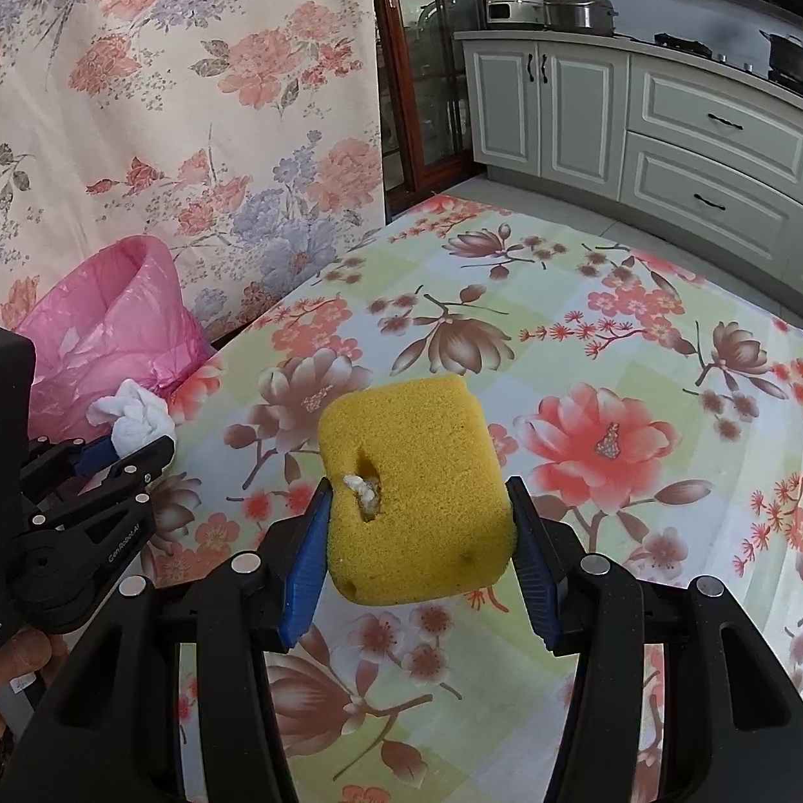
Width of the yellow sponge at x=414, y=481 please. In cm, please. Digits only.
5

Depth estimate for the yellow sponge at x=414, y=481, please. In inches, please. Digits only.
4

